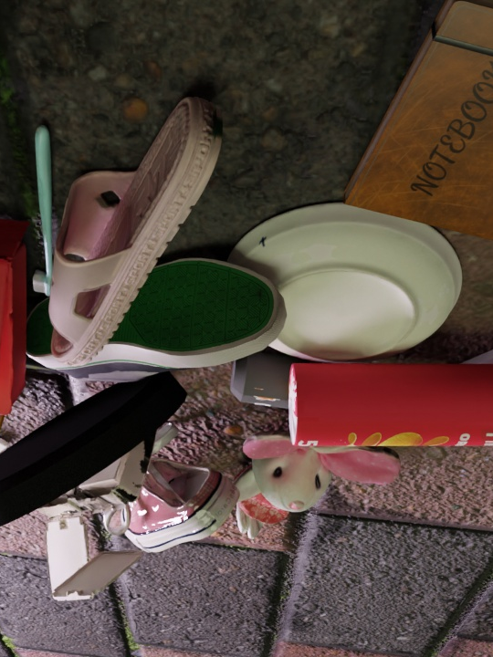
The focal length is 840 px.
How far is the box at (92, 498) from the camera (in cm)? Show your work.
Opposite edges: (141, 443), (55, 599)
Physical span across the line of sight ~ 17.9 cm
Span in pixels = sqrt((141 - 55)**2 + (599 - 443)**2) = 178 px
Depth = focal length * physical span / span in pixels = 840 * 17.9 / 178 = 84.5 cm
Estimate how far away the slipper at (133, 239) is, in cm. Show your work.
Opposite edges: (206, 100), (50, 348)
Physical span across the line of sight ~ 20.3 cm
Span in pixels = sqrt((206 - 50)**2 + (348 - 100)**2) = 293 px
Depth = focal length * physical span / span in pixels = 840 * 20.3 / 293 = 58.2 cm
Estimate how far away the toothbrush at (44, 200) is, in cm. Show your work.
Opposite edges: (45, 125), (42, 294)
Physical span across the line of sight ~ 12.7 cm
Span in pixels = sqrt((45 - 42)**2 + (294 - 125)**2) = 169 px
Depth = focal length * physical span / span in pixels = 840 * 12.7 / 169 = 63.1 cm
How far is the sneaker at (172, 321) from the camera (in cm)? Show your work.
Opposite edges: (26, 341), (283, 298)
Physical span across the line of sight ~ 20.9 cm
Span in pixels = sqrt((283 - 26)**2 + (341 - 298)**2) = 261 px
Depth = focal length * physical span / span in pixels = 840 * 20.9 / 261 = 67.3 cm
